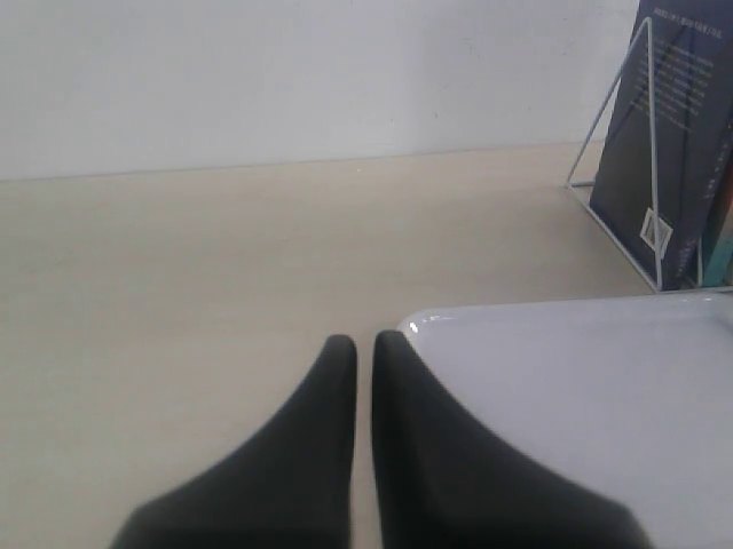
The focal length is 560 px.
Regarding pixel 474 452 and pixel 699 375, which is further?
pixel 699 375

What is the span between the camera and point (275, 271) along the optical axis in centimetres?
48.7

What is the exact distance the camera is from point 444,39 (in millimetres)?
618

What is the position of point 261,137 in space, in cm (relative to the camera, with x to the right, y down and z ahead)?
(-12.1, -13.1, 66.5)

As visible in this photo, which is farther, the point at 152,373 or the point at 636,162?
the point at 636,162

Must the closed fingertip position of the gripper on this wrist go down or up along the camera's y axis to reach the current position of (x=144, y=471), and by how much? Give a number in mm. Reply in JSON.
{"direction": "down", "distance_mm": 96}

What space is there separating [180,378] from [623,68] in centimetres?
43.9

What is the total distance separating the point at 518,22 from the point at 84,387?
0.541 m

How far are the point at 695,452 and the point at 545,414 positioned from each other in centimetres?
8.1

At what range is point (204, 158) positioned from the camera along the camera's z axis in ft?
2.214

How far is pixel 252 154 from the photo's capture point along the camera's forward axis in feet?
2.221

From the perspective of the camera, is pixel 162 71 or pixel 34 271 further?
pixel 162 71

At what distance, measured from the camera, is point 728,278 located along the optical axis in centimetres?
42.9

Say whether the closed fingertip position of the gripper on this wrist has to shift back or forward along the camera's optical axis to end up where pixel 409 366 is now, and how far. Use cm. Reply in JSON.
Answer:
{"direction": "back", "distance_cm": 2.0}

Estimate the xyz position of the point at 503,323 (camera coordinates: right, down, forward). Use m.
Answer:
(0.102, 0.054, 0.413)

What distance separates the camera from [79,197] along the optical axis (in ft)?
2.061

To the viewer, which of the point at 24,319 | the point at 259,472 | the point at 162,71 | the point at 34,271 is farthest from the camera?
the point at 162,71

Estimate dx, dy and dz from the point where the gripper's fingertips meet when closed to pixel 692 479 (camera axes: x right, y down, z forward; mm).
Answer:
(174, 92, 185)

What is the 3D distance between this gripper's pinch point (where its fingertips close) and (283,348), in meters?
0.294

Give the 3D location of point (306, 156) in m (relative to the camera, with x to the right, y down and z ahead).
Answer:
(-0.070, -0.113, 0.684)

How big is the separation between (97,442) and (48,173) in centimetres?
43.7

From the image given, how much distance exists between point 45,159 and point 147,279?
28.4cm

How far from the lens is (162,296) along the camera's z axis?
18.28 inches

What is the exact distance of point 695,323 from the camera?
0.414m

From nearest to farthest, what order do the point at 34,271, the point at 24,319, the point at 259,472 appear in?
the point at 259,472, the point at 24,319, the point at 34,271

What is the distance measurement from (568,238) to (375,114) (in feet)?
0.882

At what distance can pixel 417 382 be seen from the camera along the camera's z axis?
0.094 m
